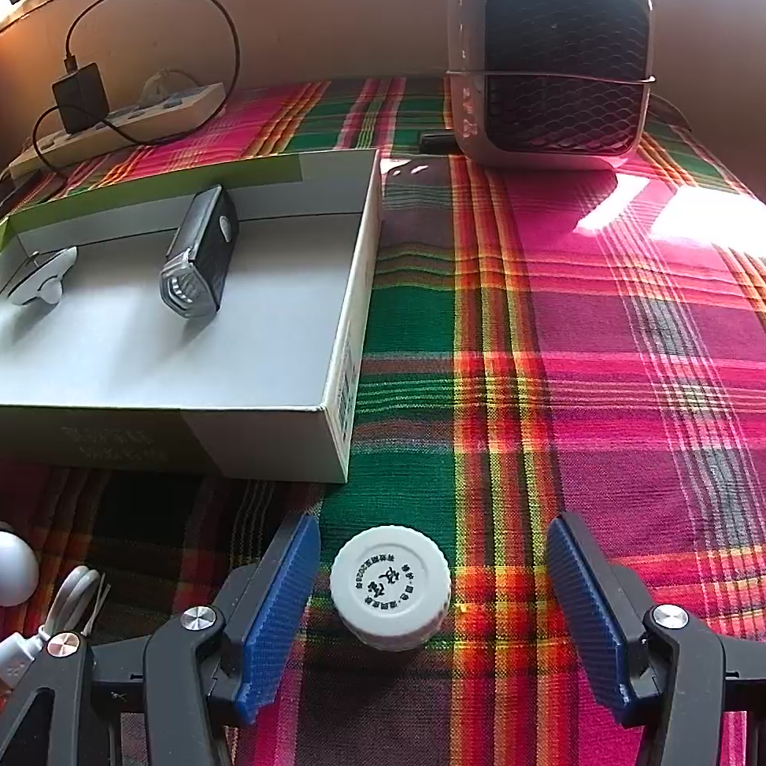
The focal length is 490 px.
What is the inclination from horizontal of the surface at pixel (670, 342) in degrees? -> 0
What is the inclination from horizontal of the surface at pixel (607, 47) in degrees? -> 82
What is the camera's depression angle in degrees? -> 49
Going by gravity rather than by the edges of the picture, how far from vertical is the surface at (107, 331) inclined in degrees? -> 88
